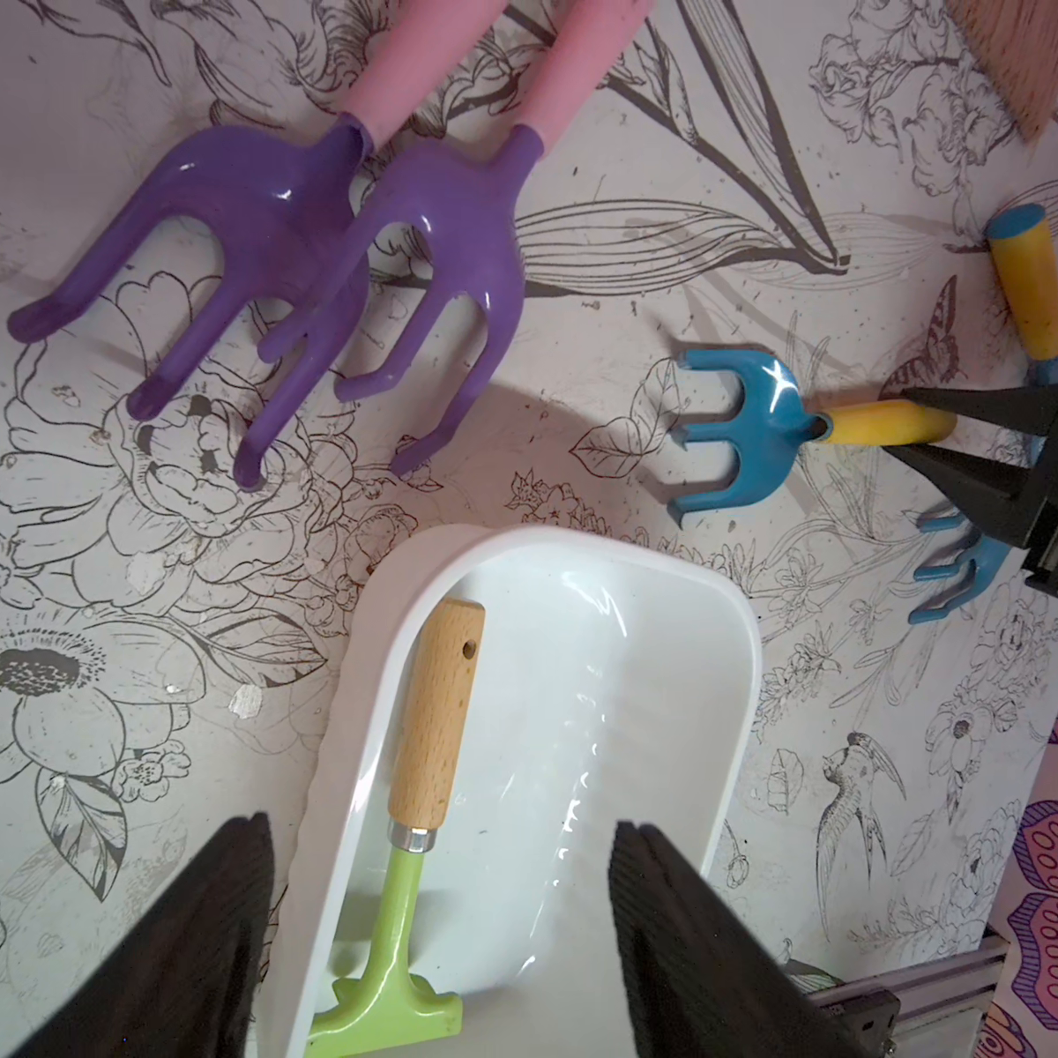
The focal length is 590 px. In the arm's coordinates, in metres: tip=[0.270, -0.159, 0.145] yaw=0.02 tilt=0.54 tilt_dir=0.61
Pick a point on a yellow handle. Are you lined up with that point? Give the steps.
Yellow handle: at (882, 420)
Going straight down, the gripper lands at: (278, 605)
Offset right in the picture ≈ 0.298 m
Offset up in the picture ≈ 0.059 m
Picture right, in the arm's axes = (cos(yaw), sin(yaw)) = (cos(0.02), sin(0.02)) = (1.000, 0.020)
Picture up, in the arm's axes = (-sin(yaw), cos(yaw)) = (-0.020, 1.000)
Move = offset right × picture right + offset up × picture up = 0.298 × (1.000, 0.020) + 0.059 × (-0.020, 1.000) = (0.297, 0.065) m
Target = tip + move = (0.270, -0.159) + (0.297, 0.065) = (0.567, -0.094) m
Length of the move = √(0.297² + 0.065²) = 0.304 m
Lined up (within 0.02 m)? 0.304 ≥ 0.02, so no
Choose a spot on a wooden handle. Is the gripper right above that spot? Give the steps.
Wooden handle: at (447, 651)
Going straight down, the gripper lands at: (278, 605)
Offset right in the picture ≈ 0.055 m
Offset up in the picture ≈ -0.017 m
Picture right, in the arm's axes = (cos(yaw), sin(yaw)) = (cos(0.02), sin(0.02)) = (1.000, 0.020)
Picture up, in the arm's axes = (-sin(yaw), cos(yaw)) = (-0.020, 1.000)
Move = offset right × picture right + offset up × picture up = 0.055 × (1.000, 0.020) + (-0.017) × (-0.020, 1.000) = (0.055, -0.016) m
Target = tip + move = (0.270, -0.159) + (0.055, -0.016) = (0.325, -0.175) m
Length of the move = √(0.055² + (-0.016)²) = 0.057 m
Lined up (within 0.02 m)? 0.057 ≥ 0.02, so no
